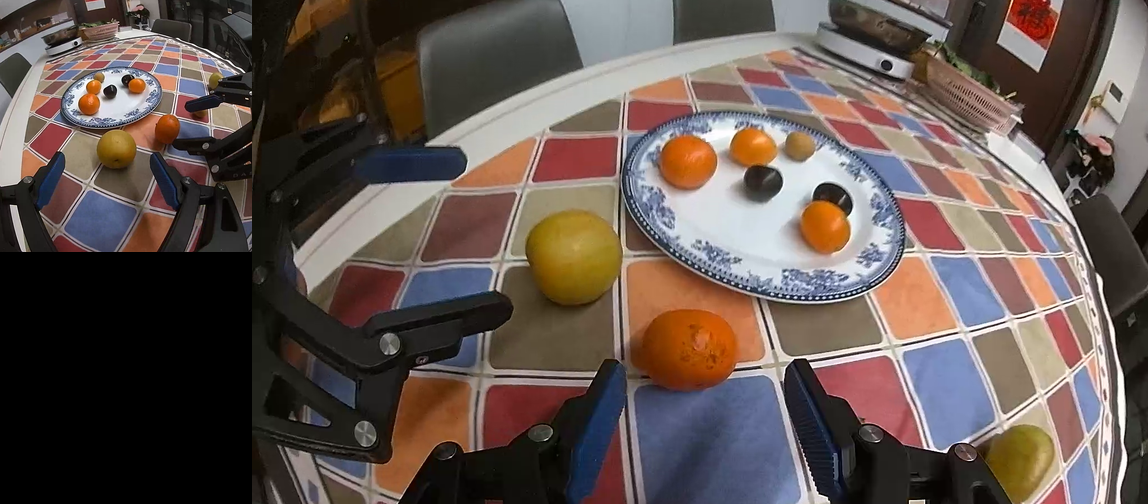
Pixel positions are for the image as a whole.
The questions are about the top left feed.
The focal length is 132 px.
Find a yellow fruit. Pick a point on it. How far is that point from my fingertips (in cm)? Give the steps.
Where the fingertips would meet: pixel (107, 153), depth: about 13.1 cm
Yellow fruit: pixel (116, 148), depth: about 14.0 cm
Forward = object depth - fingertip depth = 14.0 - 13.1 = 0.9 cm
Right of the fingertips: about 1.0 cm
Down from the fingertips: about -0.2 cm
Straight-line distance = sqrt(forward^2 + right^2 + down^2) = sqrt(0.9^2 + 1.0^2 + (-0.2)^2) = 1.4 cm
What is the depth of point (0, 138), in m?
0.257
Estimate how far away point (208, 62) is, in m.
0.345
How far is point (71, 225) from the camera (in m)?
0.117
